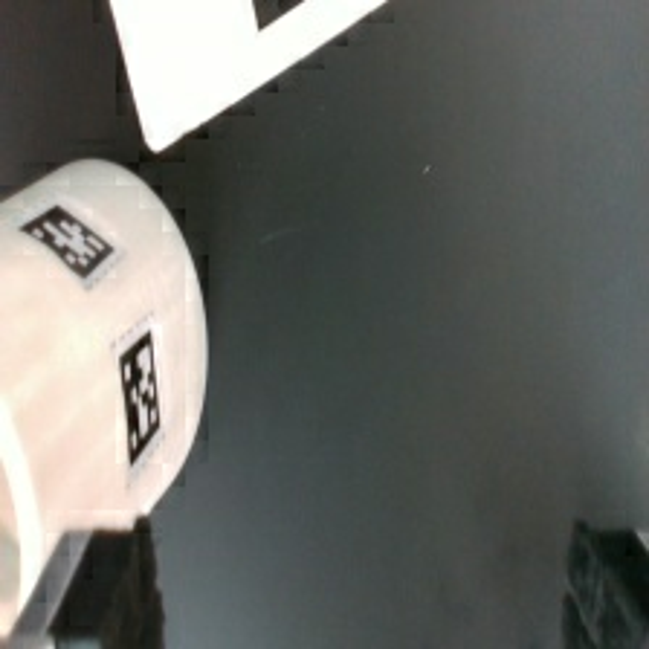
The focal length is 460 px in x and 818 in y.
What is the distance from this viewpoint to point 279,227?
0.193 metres

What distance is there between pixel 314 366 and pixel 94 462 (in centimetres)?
9.8

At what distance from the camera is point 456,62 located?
0.617 feet

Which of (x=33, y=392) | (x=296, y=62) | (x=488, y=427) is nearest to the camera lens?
(x=33, y=392)

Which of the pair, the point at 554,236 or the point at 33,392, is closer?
the point at 33,392

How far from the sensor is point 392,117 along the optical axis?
0.622 feet

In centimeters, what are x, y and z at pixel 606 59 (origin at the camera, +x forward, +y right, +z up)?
(19.0, 11.5, 6.1)

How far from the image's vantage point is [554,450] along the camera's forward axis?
20.9 centimetres

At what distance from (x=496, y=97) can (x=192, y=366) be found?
0.139 meters

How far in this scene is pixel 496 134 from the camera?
0.630 ft

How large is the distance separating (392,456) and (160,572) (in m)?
0.110

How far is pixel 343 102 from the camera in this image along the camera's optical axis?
0.188 metres

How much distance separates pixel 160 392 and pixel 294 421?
0.063 metres

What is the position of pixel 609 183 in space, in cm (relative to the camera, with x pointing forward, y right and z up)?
(19.6, 12.0, 3.3)

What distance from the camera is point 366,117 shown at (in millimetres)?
189

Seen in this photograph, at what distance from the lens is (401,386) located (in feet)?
0.667

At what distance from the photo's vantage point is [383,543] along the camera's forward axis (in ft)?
0.695

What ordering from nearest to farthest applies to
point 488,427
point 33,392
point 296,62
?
point 33,392
point 296,62
point 488,427

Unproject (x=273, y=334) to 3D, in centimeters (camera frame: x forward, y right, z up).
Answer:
(19.9, -2.4, -0.4)

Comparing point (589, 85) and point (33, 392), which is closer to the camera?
point (33, 392)

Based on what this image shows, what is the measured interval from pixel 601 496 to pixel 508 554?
0.148ft

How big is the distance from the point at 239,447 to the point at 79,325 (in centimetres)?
9.0

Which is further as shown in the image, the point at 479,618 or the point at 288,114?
the point at 479,618
